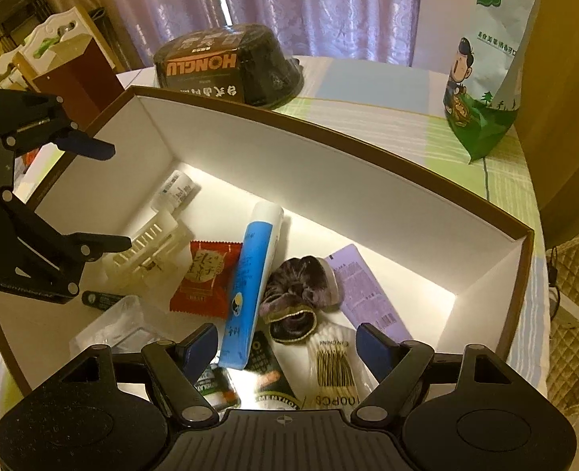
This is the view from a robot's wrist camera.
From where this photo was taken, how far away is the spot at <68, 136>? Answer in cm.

16.5 cm, roughly.

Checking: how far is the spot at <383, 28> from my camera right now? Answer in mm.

The spot at <383, 28> sits about 988 mm away.

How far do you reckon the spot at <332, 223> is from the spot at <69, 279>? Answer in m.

Around 0.205 m.

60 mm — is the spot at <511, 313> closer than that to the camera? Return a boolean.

False

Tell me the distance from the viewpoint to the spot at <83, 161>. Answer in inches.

That's 8.9 in.

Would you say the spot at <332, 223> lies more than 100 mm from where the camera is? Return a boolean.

True

